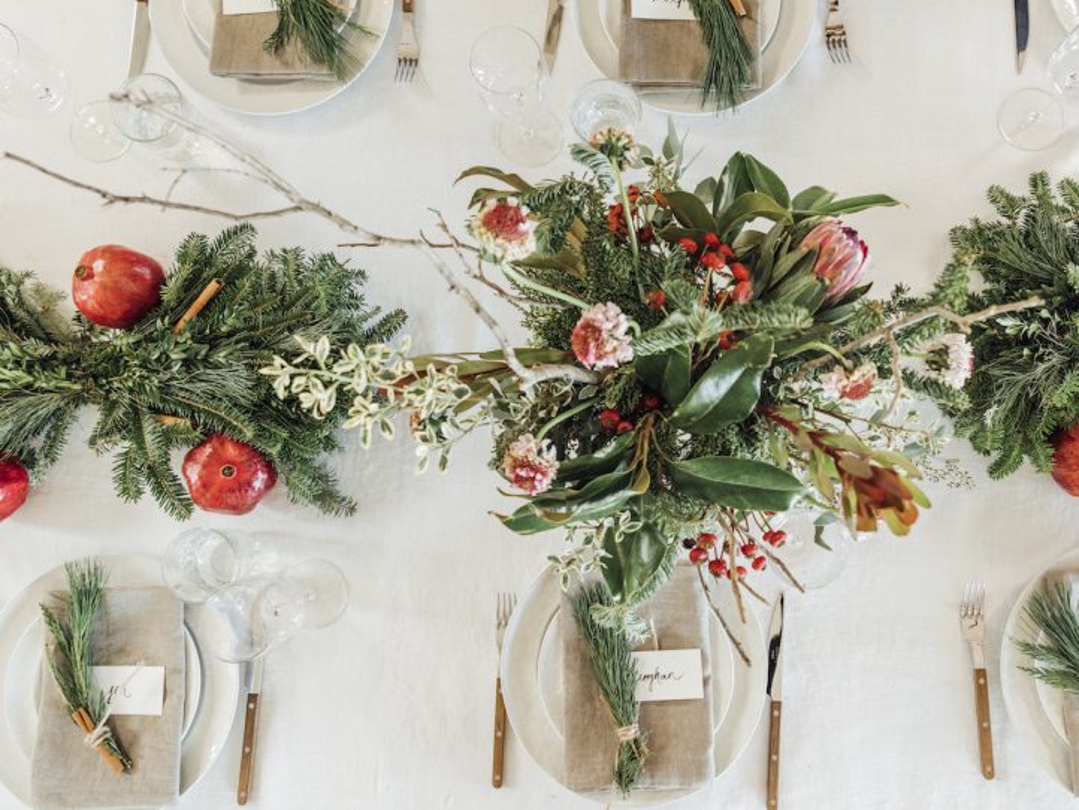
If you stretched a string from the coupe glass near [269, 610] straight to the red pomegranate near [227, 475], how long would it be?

5.7 in

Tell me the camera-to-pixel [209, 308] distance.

39.7 in

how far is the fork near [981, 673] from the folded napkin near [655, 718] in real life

12.9 in

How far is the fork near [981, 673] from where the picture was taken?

41.6 in

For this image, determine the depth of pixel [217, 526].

43.0 in

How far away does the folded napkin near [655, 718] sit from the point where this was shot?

40.5 in

